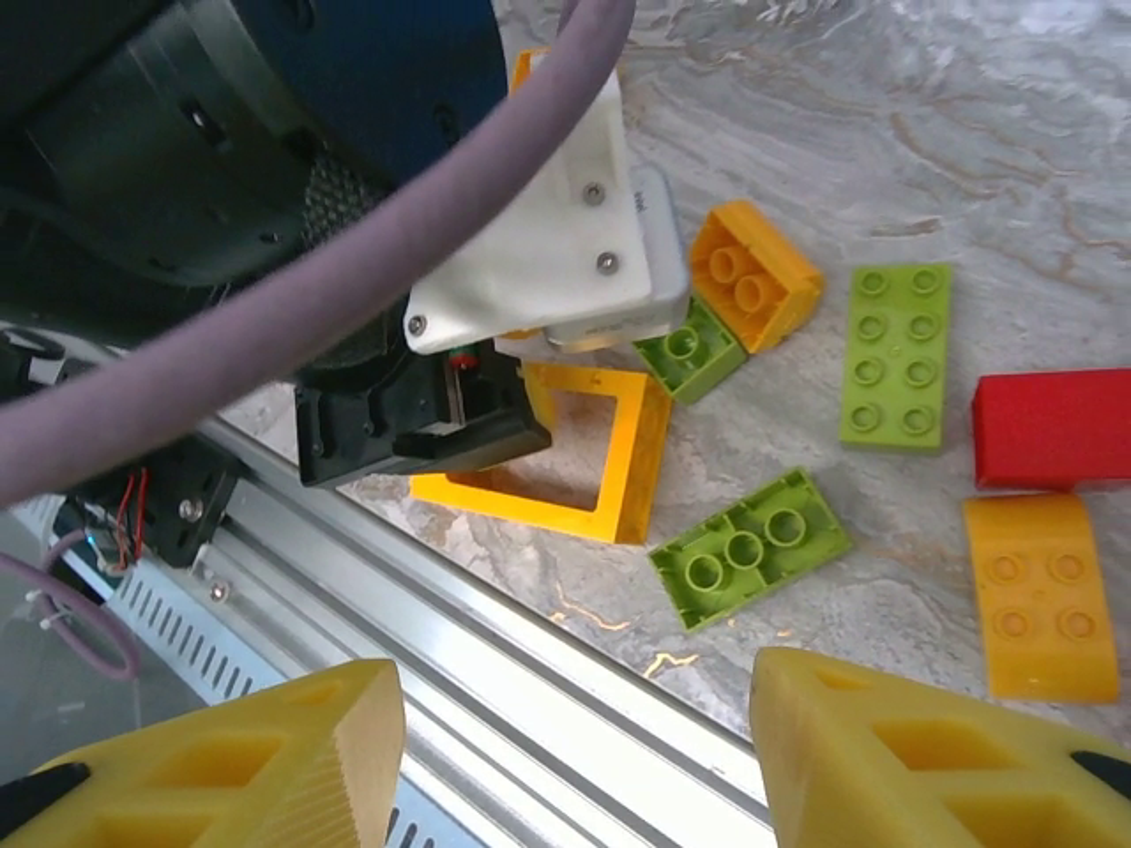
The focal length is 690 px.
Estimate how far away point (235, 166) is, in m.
0.09
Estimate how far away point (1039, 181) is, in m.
0.24
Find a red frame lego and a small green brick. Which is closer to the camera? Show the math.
Red frame lego: at (1050, 431), depth ≈ 19.8 cm
Small green brick: at (693, 357), depth ≈ 26.1 cm
Depths: 19.8 < 26.1
Closer: red frame lego
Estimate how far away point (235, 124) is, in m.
0.09
